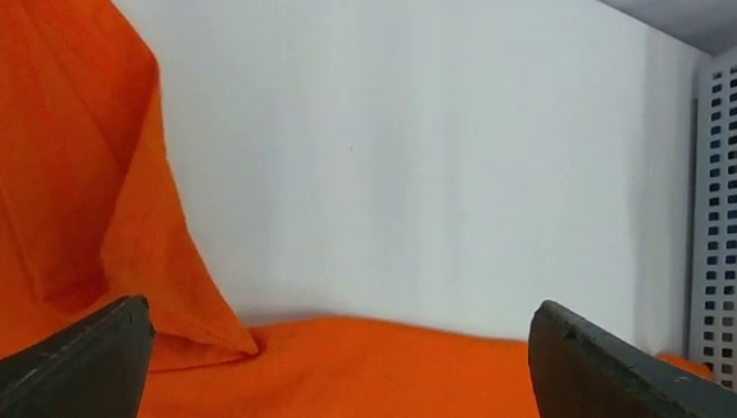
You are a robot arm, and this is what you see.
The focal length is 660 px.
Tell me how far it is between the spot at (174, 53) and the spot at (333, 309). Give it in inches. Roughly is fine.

Around 5 in.

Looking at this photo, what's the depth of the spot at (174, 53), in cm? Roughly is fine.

Around 24 cm.

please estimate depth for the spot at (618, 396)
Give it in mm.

Around 102 mm.

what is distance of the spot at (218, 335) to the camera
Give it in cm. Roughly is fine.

Around 24 cm.

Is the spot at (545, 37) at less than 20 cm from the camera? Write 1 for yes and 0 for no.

0

